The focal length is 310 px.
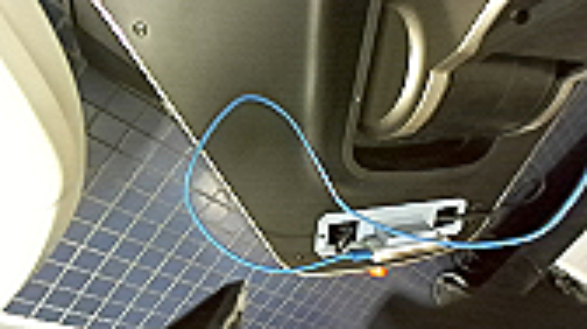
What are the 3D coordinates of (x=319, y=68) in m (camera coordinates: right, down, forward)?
(0.028, -0.095, 0.284)

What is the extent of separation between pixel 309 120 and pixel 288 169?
0.171 ft

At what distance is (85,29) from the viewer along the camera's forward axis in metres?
0.235

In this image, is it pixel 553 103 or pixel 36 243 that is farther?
pixel 553 103

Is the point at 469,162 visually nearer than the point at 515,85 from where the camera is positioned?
No

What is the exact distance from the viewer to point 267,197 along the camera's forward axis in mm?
310

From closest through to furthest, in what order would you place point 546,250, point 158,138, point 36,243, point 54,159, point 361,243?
point 54,159 < point 36,243 < point 361,243 < point 158,138 < point 546,250

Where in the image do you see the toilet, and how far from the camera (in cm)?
(26, 159), 13.0 cm

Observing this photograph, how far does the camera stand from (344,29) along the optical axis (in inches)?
10.39

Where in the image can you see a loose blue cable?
(316,166)

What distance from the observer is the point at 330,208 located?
34.1 centimetres

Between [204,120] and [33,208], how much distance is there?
0.141 metres

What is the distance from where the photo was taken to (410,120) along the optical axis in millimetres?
246

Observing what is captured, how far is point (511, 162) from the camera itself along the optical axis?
42.5 centimetres

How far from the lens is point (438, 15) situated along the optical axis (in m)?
0.212

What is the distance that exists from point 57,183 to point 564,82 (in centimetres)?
37.9

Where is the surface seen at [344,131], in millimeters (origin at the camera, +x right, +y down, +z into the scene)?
(51, -38, 287)

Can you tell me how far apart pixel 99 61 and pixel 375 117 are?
0.261m

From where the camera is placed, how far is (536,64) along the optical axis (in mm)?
255
